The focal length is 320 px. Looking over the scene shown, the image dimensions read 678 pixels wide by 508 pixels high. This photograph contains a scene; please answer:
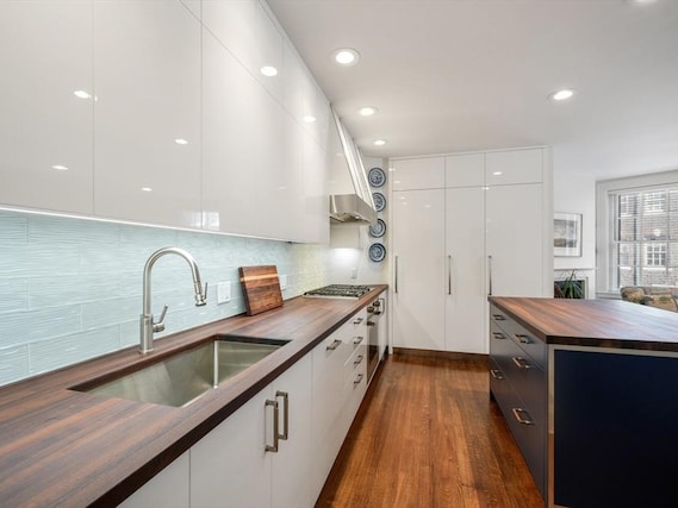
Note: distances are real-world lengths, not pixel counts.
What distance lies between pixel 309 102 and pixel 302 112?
0.58 feet

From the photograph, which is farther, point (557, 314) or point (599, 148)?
point (599, 148)

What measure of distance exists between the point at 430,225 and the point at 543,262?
4.29 ft

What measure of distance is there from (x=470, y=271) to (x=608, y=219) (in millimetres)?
3566

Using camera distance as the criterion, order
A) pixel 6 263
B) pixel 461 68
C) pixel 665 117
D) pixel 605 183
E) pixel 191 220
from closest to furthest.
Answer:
1. pixel 6 263
2. pixel 191 220
3. pixel 461 68
4. pixel 665 117
5. pixel 605 183

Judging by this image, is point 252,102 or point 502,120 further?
point 502,120

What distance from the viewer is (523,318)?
181cm

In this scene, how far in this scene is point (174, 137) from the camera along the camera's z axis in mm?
999

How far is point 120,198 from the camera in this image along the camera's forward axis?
82cm

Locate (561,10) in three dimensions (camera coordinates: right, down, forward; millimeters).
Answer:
(1142, -1255, 1670)

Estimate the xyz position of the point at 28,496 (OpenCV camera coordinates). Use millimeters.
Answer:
(-444, 347, 452)

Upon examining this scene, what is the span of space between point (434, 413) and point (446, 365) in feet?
4.13

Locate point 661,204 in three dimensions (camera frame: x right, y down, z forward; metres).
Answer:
(5.19, -0.80, 5.25)

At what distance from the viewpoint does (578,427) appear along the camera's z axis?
1.44m

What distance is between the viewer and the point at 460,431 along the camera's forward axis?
228 centimetres

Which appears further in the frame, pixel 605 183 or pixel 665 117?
pixel 605 183

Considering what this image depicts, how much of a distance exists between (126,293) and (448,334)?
142 inches

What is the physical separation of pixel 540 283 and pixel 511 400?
209cm

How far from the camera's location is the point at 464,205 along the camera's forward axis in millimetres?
3888

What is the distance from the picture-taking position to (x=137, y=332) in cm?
118

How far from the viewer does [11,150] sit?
1.96ft

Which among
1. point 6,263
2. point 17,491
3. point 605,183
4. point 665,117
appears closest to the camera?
point 17,491

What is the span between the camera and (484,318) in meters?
3.83
